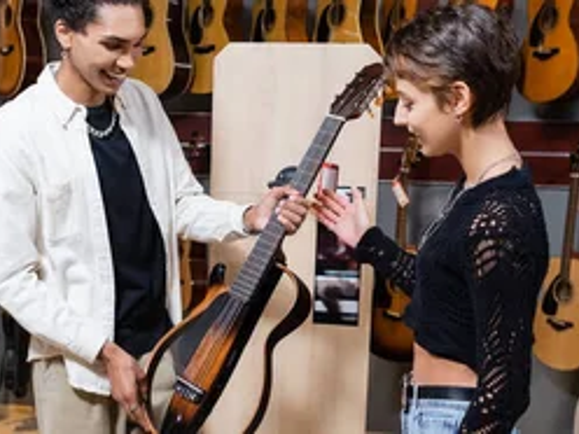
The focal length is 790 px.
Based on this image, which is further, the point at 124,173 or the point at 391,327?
the point at 391,327

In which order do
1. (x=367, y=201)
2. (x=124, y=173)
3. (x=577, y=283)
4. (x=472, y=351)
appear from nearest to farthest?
(x=472, y=351) < (x=124, y=173) < (x=367, y=201) < (x=577, y=283)

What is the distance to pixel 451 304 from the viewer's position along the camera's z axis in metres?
1.11

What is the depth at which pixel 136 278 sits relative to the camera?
1.57 metres

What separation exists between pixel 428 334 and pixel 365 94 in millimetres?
615

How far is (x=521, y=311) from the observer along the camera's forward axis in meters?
1.02

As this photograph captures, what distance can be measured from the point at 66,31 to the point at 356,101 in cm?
58

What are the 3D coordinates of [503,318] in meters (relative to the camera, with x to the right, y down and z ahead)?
(0.26, 0.13, 1.01)

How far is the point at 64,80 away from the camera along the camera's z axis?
5.00 ft

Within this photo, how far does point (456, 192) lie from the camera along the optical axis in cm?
124

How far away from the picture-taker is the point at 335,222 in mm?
1585

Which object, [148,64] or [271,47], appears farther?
[148,64]

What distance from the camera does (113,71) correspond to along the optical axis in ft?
4.90

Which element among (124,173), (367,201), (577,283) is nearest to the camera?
(124,173)

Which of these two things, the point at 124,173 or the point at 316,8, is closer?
the point at 124,173

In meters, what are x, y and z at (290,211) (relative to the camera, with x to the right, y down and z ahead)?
(0.00, -0.01, 1.55)

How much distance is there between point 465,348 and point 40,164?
2.73 feet

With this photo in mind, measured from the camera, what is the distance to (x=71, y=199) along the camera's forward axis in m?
1.48

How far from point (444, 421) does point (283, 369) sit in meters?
1.00

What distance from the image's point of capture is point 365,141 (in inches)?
80.3

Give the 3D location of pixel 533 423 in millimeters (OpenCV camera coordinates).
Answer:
(918, 784, 3115)

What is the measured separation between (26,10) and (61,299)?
1.87 metres

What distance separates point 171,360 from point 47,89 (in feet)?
1.98
